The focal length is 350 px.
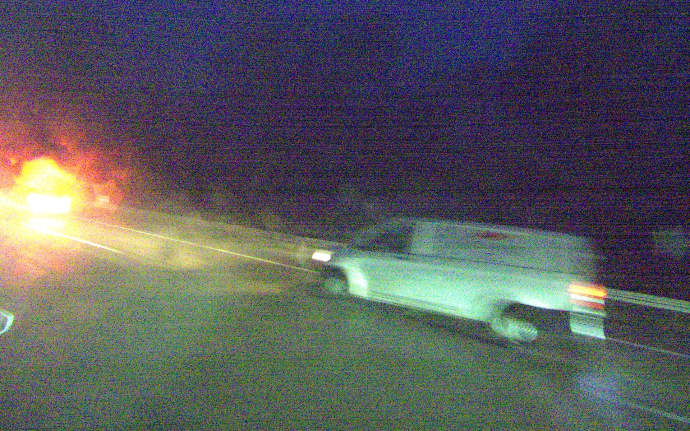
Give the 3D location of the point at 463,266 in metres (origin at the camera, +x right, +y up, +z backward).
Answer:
(1.94, -0.66, -5.89)

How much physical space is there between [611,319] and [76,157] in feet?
181

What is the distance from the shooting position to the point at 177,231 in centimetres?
2032

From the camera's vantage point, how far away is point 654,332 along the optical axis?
8427 mm

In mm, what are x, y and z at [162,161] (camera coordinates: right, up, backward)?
(-18816, 6237, -36274)

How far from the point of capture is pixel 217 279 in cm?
767

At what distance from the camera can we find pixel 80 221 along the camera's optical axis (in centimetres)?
1538

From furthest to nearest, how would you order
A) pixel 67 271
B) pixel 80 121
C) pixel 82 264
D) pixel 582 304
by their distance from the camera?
pixel 80 121, pixel 82 264, pixel 67 271, pixel 582 304

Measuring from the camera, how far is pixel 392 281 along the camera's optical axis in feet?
21.2

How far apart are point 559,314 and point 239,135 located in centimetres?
4414

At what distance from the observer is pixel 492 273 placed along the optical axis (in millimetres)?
5634

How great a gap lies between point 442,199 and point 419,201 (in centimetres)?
168

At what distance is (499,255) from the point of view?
5.66m

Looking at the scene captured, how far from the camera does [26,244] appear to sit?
9.02 m

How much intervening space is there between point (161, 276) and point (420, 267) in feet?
17.1

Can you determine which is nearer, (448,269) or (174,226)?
(448,269)

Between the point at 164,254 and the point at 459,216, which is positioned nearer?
the point at 459,216

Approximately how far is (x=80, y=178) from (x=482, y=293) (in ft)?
174

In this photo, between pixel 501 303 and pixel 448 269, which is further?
pixel 448 269

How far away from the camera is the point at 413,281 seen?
6.28m

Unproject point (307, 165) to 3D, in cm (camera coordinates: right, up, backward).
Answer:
(-346, 515, -3174)

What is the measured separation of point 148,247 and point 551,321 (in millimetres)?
11461

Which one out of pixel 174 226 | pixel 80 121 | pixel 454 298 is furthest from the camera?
pixel 80 121
